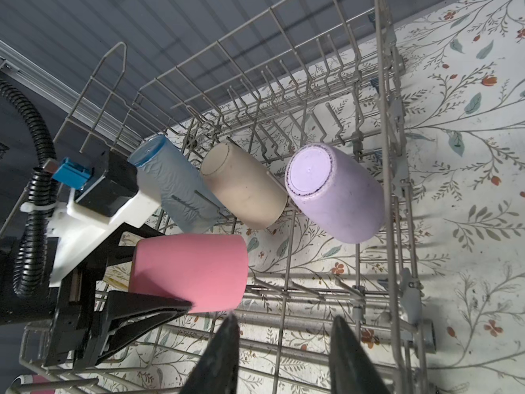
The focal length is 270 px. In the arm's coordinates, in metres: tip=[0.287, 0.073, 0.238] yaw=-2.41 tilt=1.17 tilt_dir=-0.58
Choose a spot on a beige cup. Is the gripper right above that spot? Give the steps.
Beige cup: at (242, 189)
Going straight down, the gripper lands at: (406, 364)
Error right in the image ≈ -0.123 m
Error up in the image ≈ 0.164 m
Image right, in the arm's axes = (cos(yaw), sin(yaw)) = (cos(-2.41), sin(-2.41)) = (-0.744, -0.668)
Image up, in the arm's axes = (-sin(yaw), cos(yaw)) = (0.668, -0.744)
Move = error right × image right + error up × image up = -0.123 × (-0.744, -0.668) + 0.164 × (0.668, -0.744) = (0.201, -0.040) m
Target = tip + move = (0.287, 0.073) + (0.201, -0.040) = (0.488, 0.033) m
Length of the move = √(0.201² + (-0.040)²) = 0.205 m
Lined up (within 0.02 m)? 0.205 ≥ 0.02, so no
